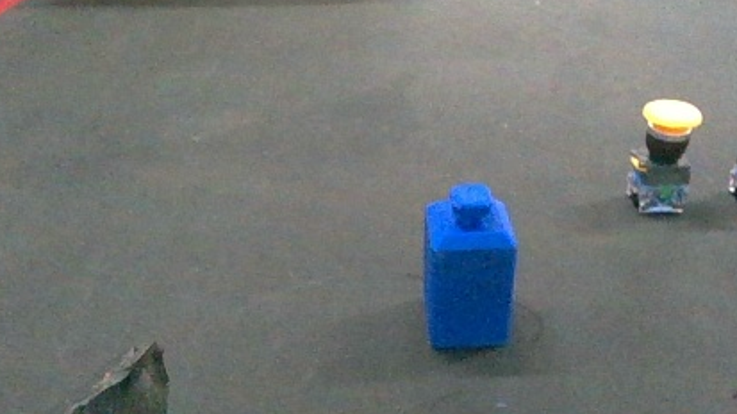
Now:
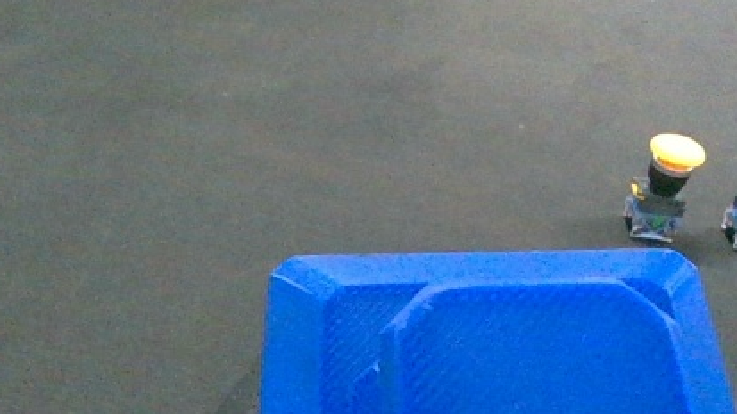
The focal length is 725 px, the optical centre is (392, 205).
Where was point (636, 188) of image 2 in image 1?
[636, 161]
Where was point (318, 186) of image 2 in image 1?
[307, 211]
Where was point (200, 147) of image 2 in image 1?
[178, 191]
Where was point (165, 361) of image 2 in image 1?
[169, 411]
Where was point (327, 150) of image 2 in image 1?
[311, 176]
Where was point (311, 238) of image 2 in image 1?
[308, 263]
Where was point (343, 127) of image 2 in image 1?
[323, 152]
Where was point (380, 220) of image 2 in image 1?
[378, 235]
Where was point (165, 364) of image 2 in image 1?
out of view
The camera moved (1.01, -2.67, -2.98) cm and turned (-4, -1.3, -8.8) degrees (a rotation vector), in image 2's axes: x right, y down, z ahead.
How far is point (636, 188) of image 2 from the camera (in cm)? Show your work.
Same point in image 1: (636, 161)
Lens distortion: small
With the camera's turn undone = (636, 161) rotated by (4, 1.3, 8.8) degrees = (663, 149)
Shift in y = 149 - 188 = -39 px
Pixels from centre = 149 - 205 = -56 px
Depth = (focal length * move down - pixels from centre * move ahead) / shift = (725 * (-2.67) - (-56) * (-2.98)) / (-39) = (-1935.75 - 166.88) / (-39) = -2102.63 / (-39) = 53.9 cm
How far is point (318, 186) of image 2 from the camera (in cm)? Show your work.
Same point in image 1: (307, 211)
Lens distortion: small
With the camera's turn undone = (307, 211) rotated by (4, 1.3, 8.8) degrees = (327, 149)
Shift in y = 149 - 186 = -37 px
Pixels from centre = 149 - 205 = -56 px
Depth = (focal length * move down - pixels from centre * move ahead) / shift = (725 * (-2.67) - (-56) * (-2.98)) / (-37) = (-1935.75 - 166.88) / (-37) = -2102.63 / (-37) = 56.8 cm
